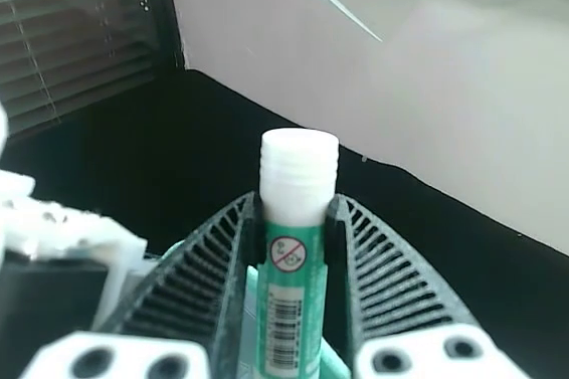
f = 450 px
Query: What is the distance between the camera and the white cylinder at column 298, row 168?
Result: 12.6 centimeters
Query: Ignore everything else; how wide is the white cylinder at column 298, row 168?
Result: 2.2 centimeters
